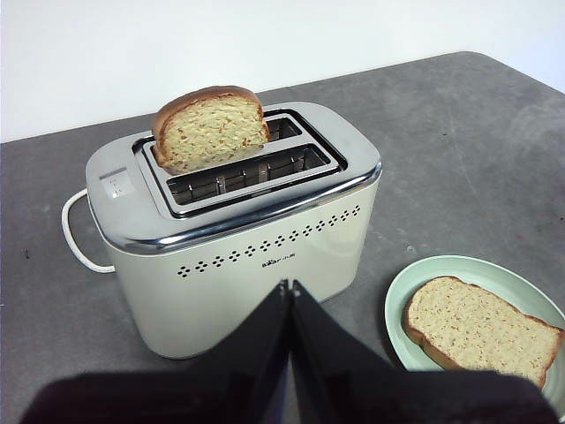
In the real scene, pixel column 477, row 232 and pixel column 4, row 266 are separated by 61.2 centimetres, point to point.
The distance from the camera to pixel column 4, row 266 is 49.0 centimetres.
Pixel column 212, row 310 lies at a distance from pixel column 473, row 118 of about 66.2 centimetres.
